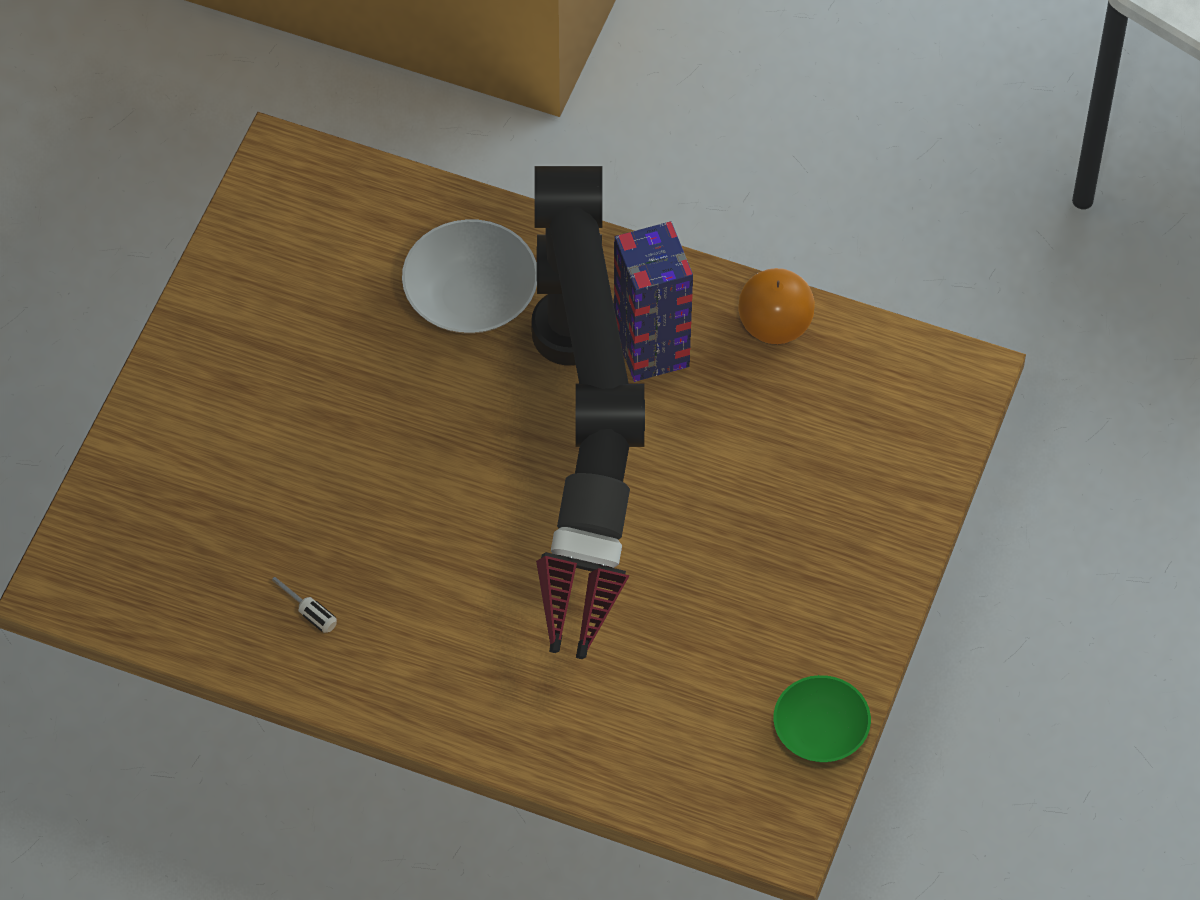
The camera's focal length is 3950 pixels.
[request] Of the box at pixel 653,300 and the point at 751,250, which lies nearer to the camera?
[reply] box at pixel 653,300
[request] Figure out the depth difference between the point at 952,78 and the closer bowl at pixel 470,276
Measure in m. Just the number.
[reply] 0.92
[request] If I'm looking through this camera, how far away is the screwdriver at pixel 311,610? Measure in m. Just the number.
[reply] 4.17
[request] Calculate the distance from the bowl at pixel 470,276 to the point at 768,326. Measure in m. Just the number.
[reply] 0.35
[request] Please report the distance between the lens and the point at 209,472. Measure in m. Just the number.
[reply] 4.28
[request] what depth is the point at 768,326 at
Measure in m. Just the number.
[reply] 4.31
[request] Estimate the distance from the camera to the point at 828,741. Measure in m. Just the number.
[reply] 4.11
